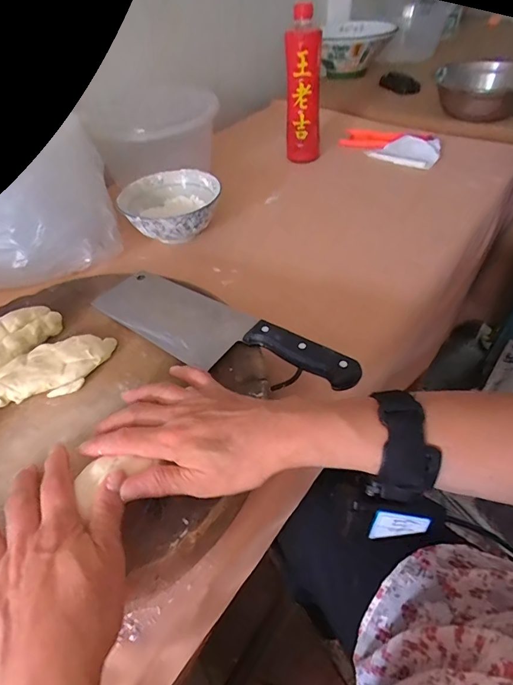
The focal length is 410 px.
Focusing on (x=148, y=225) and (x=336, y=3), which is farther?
(x=336, y=3)

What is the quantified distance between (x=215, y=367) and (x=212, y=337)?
0.035 m

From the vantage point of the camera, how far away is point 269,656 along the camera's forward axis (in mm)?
827

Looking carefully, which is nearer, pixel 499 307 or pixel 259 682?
pixel 259 682

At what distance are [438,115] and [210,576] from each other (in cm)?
90.4

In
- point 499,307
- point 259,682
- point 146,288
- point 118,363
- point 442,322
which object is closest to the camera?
point 118,363

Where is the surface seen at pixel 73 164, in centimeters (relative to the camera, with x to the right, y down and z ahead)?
(-24.2, -23.4, 53.6)

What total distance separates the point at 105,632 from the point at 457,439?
0.753 ft

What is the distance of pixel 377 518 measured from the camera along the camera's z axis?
11.15 inches

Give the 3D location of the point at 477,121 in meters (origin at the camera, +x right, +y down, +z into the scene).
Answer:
(0.405, -0.405, 0.757)

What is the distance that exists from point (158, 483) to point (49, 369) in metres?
0.171

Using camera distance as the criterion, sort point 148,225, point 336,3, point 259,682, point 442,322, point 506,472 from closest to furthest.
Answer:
point 506,472, point 148,225, point 442,322, point 259,682, point 336,3

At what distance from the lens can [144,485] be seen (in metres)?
0.268

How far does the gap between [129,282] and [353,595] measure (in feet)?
1.363

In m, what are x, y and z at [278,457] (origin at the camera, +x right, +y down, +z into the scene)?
(0.014, 0.075, 0.266)

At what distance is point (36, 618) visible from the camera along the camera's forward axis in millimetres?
204

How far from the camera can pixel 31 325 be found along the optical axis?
0.402 metres

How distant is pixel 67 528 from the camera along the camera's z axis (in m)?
0.242

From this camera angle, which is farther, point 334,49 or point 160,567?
point 334,49

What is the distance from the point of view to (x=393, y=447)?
0.261 metres

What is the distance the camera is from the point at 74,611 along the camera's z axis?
204 mm

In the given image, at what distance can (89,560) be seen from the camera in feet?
0.733

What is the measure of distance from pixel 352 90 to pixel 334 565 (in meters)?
1.089
